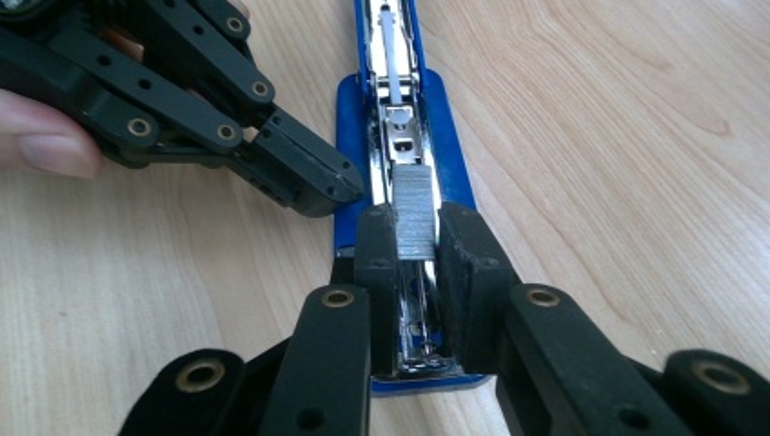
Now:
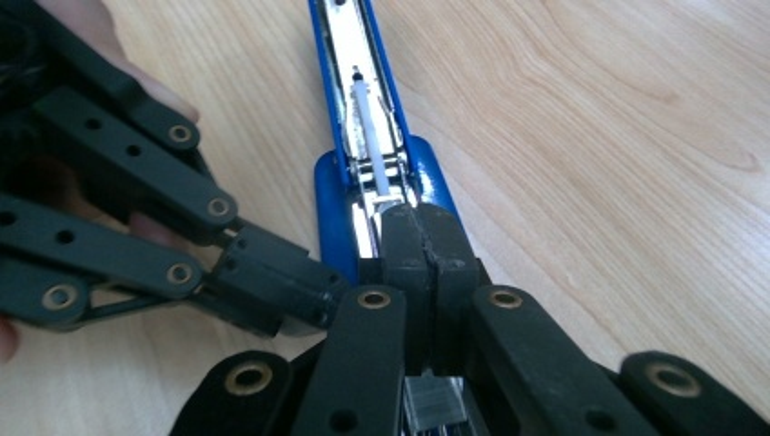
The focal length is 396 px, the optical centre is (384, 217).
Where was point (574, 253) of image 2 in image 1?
[554, 184]
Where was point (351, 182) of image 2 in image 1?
[369, 93]
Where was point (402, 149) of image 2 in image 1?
[416, 71]
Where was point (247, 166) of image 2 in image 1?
[278, 82]
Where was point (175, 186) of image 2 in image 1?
[228, 63]
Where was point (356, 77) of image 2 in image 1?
[384, 7]
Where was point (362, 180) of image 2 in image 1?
[379, 95]
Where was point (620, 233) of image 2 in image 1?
[596, 173]
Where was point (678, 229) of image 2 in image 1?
[647, 175]
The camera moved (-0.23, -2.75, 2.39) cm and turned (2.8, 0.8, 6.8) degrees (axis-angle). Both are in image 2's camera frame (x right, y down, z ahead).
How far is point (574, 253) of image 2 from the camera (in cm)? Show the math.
Same point in image 1: (554, 184)
Lens distortion: small
Without the rotation = (554, 184) rotated by (-2.8, -0.8, -6.8) degrees = (543, 184)
Parallax in y = 184 - 253 = -69 px
Pixels from centre = 184 - 217 = -33 px
Depth = (focal length * move down - pixels from centre * move ahead) / parallax = (396 * (-2.75) - (-33) * 2.39) / (-69) = (-1089 - (-78.87)) / (-69) = -1010.13 / (-69) = 14.6 cm
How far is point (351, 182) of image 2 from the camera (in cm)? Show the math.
Same point in image 1: (369, 93)
Lens distortion: small
Without the rotation = (369, 93) rotated by (-2.8, -0.8, -6.8) degrees = (350, 117)
Parallax in y = 117 - 182 = -65 px
Pixels from centre = 117 - 217 = -100 px
Depth = (focal length * move down - pixels from centre * move ahead) / parallax = (396 * (-2.75) - (-100) * 2.39) / (-65) = (-1089 - (-239)) / (-65) = -850 / (-65) = 13.1 cm
